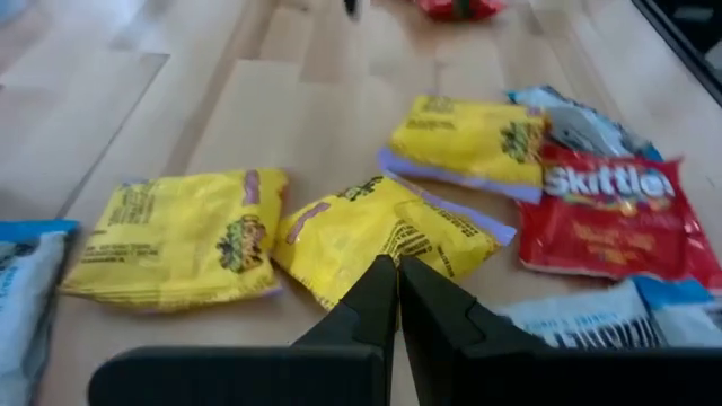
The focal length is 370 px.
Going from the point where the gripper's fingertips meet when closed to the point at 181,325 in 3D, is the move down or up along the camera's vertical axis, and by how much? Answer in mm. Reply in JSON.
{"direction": "down", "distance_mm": 25}

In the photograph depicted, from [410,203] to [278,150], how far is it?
0.088 metres

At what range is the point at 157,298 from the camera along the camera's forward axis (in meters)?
0.130

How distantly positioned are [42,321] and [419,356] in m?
0.134

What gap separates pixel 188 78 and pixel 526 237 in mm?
211

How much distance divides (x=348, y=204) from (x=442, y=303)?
0.077 metres

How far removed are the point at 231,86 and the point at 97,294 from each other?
14.1 centimetres

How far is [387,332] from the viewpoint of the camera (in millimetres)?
63

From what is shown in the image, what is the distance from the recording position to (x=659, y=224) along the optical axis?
15.4 cm

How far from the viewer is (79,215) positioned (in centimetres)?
16.0

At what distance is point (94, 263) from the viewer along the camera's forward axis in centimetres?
12.8

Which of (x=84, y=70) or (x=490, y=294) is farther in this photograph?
(x=84, y=70)

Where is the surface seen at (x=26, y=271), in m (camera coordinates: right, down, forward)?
(-0.120, 0.023, 0.128)

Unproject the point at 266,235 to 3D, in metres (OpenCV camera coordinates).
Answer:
(-0.037, 0.011, 0.141)

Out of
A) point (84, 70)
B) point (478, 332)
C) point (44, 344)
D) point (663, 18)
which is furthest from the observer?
point (663, 18)

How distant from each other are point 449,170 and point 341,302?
0.115 meters

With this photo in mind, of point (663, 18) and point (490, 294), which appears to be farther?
point (663, 18)

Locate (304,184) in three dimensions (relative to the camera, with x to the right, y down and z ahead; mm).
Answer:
(-29, -11, 178)

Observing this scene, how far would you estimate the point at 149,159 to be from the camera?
7.19 inches

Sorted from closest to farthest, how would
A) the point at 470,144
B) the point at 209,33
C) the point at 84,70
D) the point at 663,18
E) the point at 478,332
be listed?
1. the point at 478,332
2. the point at 470,144
3. the point at 84,70
4. the point at 209,33
5. the point at 663,18

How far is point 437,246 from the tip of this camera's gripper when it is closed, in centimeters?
1.8

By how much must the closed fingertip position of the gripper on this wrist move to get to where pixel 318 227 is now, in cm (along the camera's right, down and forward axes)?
(-2.8, -1.1, 3.1)

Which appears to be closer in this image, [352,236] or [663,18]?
[352,236]

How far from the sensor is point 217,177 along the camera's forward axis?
0.503 feet

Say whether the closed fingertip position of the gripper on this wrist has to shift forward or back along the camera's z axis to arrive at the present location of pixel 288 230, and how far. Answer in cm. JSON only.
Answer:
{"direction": "forward", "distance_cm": 3.8}

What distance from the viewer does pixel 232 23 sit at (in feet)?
0.871

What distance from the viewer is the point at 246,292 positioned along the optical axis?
13.0 centimetres
